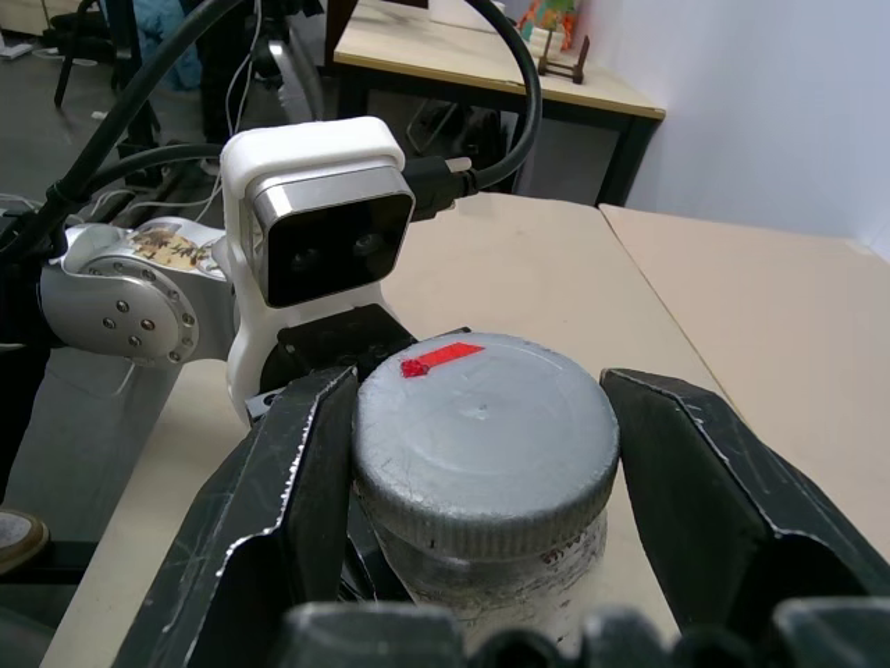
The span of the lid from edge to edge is 43mm.
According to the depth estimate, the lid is 91mm from the camera.
